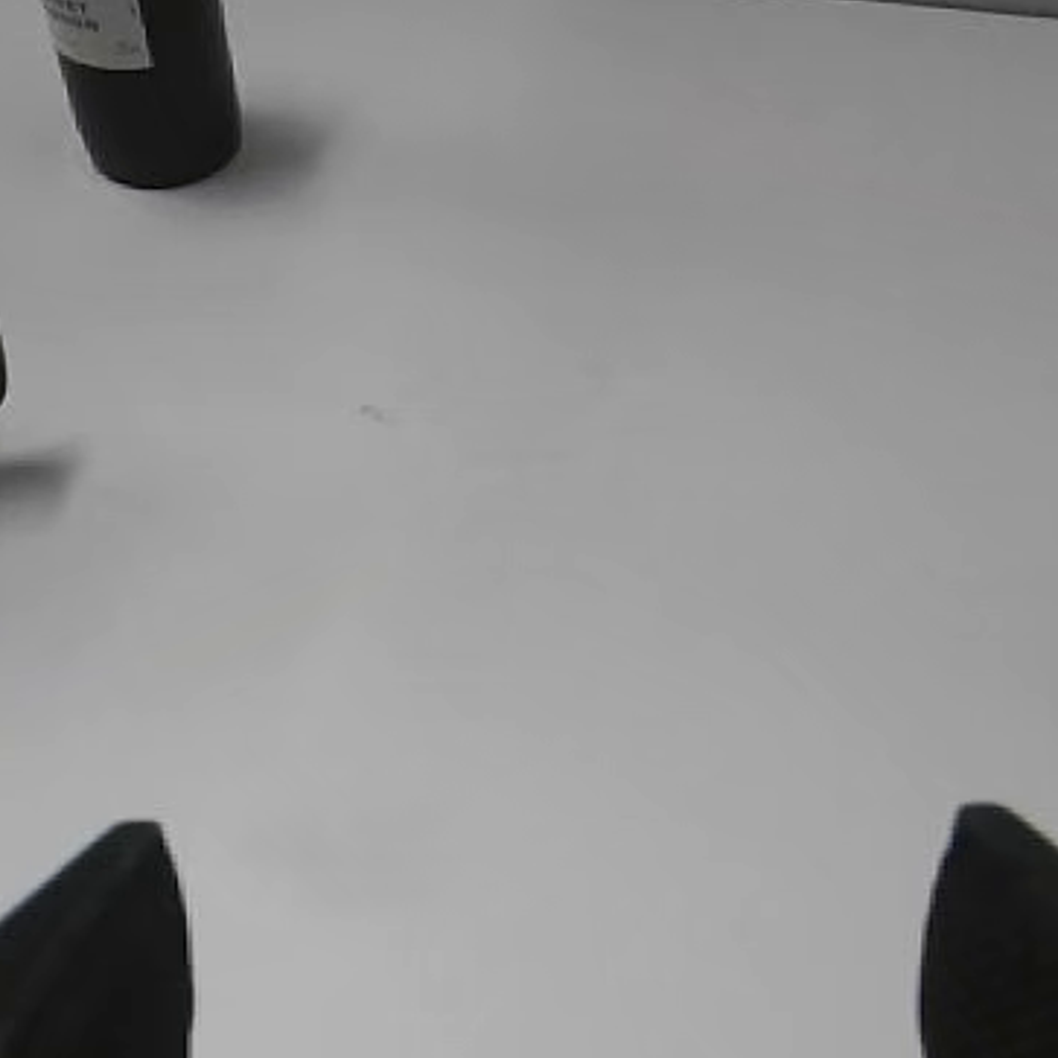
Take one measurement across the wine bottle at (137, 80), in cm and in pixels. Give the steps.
Real size ≈ 5.6 cm
Edge pixels: (68, 93), (229, 64)
Apparent size = sqrt((229 - 68)^2 + (93 - 64)^2) = 164 px
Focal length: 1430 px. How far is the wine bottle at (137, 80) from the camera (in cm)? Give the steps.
Depth = focal length * real size / apparent size = 1430 * 5.6 / 164 = 48.8 cm
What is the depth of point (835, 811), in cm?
36.2
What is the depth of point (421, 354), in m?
0.468
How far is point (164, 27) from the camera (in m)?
0.481
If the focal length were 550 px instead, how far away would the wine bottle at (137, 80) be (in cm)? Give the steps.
Depth = focal length * real size / apparent size = 550 * 5.6 / 164 = 18.8 cm
